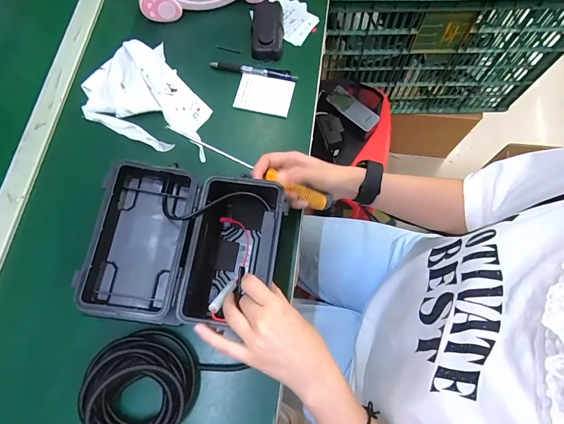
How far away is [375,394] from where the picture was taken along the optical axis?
42.6cm

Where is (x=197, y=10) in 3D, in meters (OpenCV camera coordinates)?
(-0.144, -0.343, 0.582)

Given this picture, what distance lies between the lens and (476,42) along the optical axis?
2.522 ft

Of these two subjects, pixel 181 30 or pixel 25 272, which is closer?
pixel 25 272

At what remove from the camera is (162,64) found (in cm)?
54.5

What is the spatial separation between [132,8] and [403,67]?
1.984 ft

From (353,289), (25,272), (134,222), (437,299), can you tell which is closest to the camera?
(437,299)

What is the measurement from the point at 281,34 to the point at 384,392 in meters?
0.540

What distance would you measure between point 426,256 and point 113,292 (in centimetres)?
38.3

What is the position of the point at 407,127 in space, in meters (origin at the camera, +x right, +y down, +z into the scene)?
(0.389, -0.261, 1.065)

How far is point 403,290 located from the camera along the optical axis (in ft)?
1.517

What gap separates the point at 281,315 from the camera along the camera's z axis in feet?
1.135

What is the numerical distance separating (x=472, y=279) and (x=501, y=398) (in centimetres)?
10.1

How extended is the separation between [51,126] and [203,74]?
24.6 cm

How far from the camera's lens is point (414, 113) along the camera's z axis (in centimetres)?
100.9

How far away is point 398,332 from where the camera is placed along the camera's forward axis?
0.431 m

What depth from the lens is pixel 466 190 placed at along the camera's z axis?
1.443ft

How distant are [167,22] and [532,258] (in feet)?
2.010

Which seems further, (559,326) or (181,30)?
(181,30)

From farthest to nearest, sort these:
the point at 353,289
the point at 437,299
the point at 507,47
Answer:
the point at 507,47, the point at 353,289, the point at 437,299

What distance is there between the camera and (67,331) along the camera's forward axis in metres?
0.478

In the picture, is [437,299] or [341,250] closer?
[437,299]

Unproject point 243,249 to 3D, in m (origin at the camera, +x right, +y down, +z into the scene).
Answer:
(-0.052, 0.052, 0.470)
